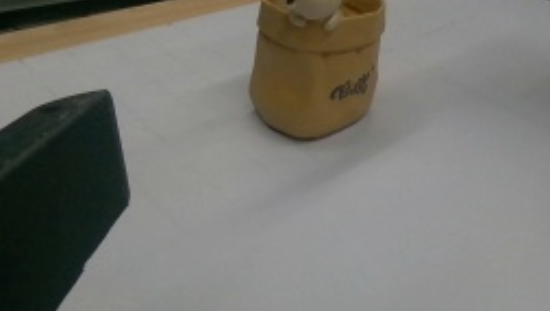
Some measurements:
Camera-to-point (185, 138) range in millimetres? Roughly is fine. Use a full sentence.
Answer: Along the camera's viewing axis, point (185, 138) is 296 millimeters out.
farther from camera: point (485, 38) than point (183, 68)? Write 1 for yes and 0 for no.
Answer: 1
Point (183, 68) from point (485, 38), distance in millimetres? Roughly is fine. Use a full sentence.
Answer: Between point (183, 68) and point (485, 38), the distance is 283 millimeters.
how much farther is point (22, 7) compared to point (166, 253)
Give it in millimetres. Roughly is fine. Use a full sentence.
Answer: Along the optical axis, point (22, 7) is offset behind point (166, 253) by 1343 millimeters.
Distance of point (388, 240) from the lens in millimetres? Roughly is fine. Use a full sentence.
Answer: The range from the camera to point (388, 240) is 232 millimeters.
Compute the depth of point (138, 183) in camera coordinates. Give it in millimetres. Roughly is fine. Use a full sentence.
Answer: The image puts point (138, 183) at a depth of 263 millimeters.
